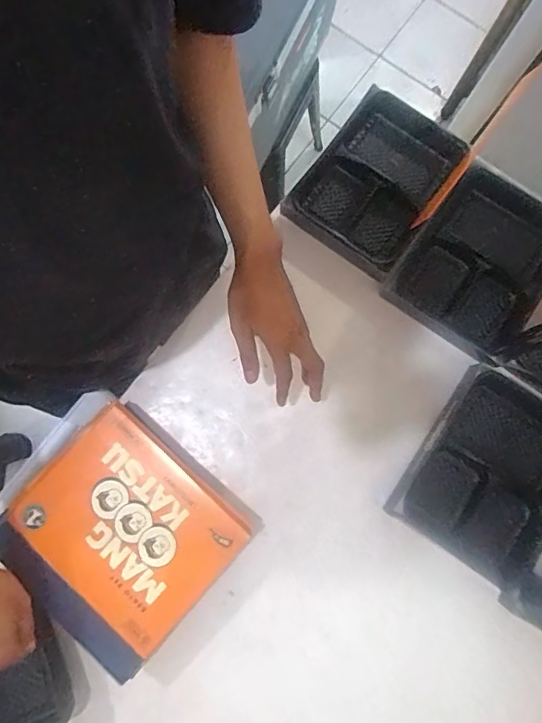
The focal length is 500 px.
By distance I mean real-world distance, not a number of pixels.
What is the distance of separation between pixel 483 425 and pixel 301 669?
367mm

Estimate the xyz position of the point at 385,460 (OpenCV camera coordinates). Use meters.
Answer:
(0.146, 0.125, 0.643)

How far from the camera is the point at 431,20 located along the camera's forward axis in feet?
5.459

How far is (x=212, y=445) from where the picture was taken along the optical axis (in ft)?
2.168

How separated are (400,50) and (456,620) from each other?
5.807ft

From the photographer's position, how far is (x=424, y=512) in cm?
63.2

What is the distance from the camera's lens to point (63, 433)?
66.1cm

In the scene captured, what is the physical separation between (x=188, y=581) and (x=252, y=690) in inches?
6.64

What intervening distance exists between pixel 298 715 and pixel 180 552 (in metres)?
0.244

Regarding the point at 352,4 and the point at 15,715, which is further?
the point at 352,4

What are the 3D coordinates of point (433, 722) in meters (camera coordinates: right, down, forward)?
(0.183, 0.405, 0.586)

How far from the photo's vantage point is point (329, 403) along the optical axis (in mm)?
665

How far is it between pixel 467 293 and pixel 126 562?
54.6 cm

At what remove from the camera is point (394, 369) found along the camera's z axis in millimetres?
659

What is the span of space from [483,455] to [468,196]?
1.159ft

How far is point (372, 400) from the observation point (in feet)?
2.157

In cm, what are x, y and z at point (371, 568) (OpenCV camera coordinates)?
(12.0, 24.8, 61.4)

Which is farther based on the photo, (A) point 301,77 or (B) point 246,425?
(A) point 301,77

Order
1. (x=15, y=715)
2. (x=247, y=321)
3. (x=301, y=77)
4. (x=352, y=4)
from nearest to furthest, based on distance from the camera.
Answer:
(x=247, y=321), (x=15, y=715), (x=301, y=77), (x=352, y=4)

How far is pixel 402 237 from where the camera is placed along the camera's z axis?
2.236 ft

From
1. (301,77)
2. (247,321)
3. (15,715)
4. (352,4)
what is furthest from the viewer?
(352,4)

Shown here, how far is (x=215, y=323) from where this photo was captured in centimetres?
68.1

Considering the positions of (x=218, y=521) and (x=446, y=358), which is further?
(x=446, y=358)
